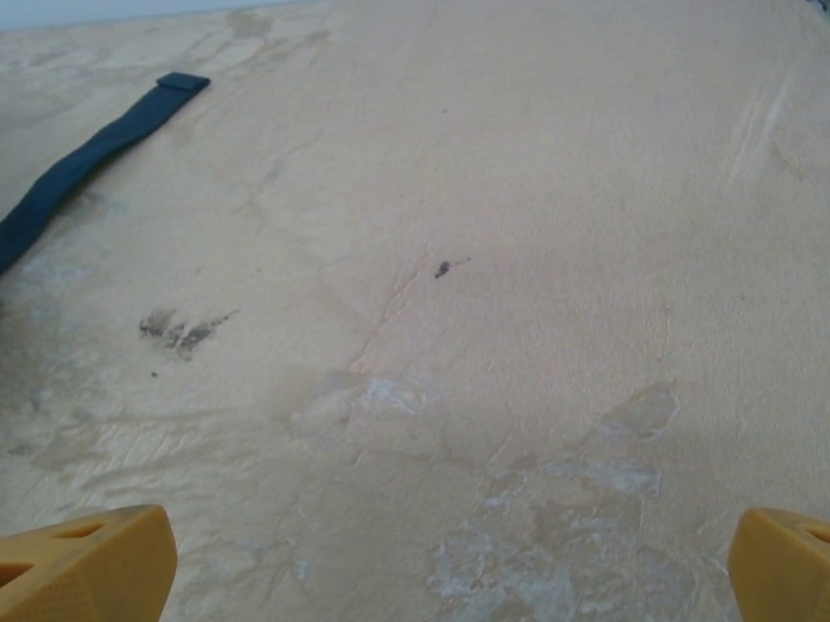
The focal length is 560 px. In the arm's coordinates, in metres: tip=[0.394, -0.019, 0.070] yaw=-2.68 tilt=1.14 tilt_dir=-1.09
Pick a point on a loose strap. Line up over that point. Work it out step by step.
Loose strap: at (85, 148)
Where the gripper would land: (463, 612)
Offset right in the picture ≈ -0.180 m
Offset up in the picture ≈ 0.204 m
Picture right, in the arm's axes = (cos(yaw), sin(yaw)) = (cos(-2.68), sin(-2.68)) = (-0.895, -0.445)
Picture up, in the arm's axes = (-sin(yaw), cos(yaw)) = (0.445, -0.895)
Move = offset right × picture right + offset up × picture up = -0.180 × (-0.895, -0.445) + 0.204 × (0.445, -0.895) = (0.252, -0.102) m
Goal = tip + move = (0.394, -0.019) + (0.252, -0.102) = (0.646, -0.121) m
Length of the move = √(0.252² + (-0.102)²) = 0.272 m
Already lined up (within 0.02 m)? 0.272 ≥ 0.02, so no
